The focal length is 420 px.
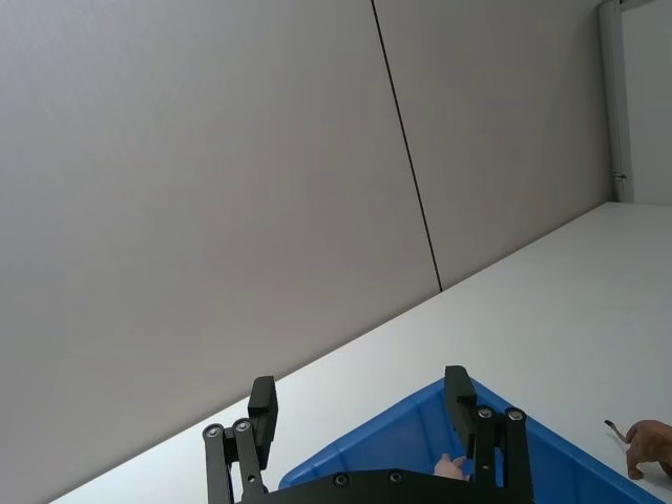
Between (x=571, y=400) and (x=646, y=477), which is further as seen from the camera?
(x=571, y=400)

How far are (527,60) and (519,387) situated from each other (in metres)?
0.521

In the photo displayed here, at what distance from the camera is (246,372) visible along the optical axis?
0.539 m

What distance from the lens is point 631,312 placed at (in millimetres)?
476

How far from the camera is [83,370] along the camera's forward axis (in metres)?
0.453

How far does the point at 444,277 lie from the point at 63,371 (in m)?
0.525

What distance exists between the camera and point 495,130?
65.8 cm

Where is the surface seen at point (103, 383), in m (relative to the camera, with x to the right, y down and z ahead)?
(-0.265, 0.156, 0.464)

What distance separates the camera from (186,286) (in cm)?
49.0

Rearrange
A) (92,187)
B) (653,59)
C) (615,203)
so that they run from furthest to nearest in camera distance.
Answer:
(615,203), (653,59), (92,187)

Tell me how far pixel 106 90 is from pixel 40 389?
1.063 ft

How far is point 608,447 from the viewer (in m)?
0.330

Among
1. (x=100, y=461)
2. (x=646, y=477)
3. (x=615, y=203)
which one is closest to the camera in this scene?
(x=646, y=477)

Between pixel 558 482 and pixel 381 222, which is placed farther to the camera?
pixel 381 222

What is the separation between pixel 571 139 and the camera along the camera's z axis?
73.4 centimetres

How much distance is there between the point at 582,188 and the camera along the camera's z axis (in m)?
0.769

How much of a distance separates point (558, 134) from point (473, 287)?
1.057 ft

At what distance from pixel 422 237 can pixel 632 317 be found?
11.08 inches

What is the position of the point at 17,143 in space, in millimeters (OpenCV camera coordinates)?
(-314, -101, 402)

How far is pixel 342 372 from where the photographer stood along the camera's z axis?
53.2 centimetres

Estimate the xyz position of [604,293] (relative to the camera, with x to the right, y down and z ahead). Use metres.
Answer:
(0.342, 0.061, 0.526)

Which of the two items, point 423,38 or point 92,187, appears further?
point 423,38

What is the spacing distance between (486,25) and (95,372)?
703 millimetres
